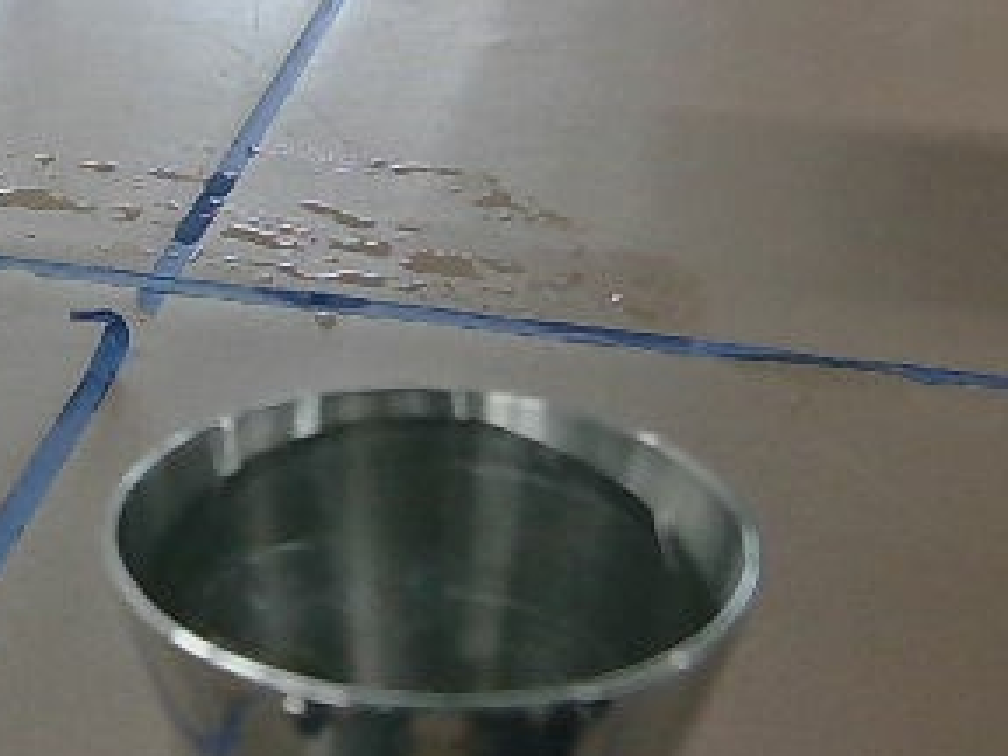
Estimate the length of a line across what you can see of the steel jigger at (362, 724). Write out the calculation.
Real size ≈ 3.6 cm
Opposite edges: (173, 724), (691, 724)
Size in pixels = 691 - 173 = 518 px
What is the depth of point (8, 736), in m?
0.391
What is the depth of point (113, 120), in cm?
70.0
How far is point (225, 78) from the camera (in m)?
0.737
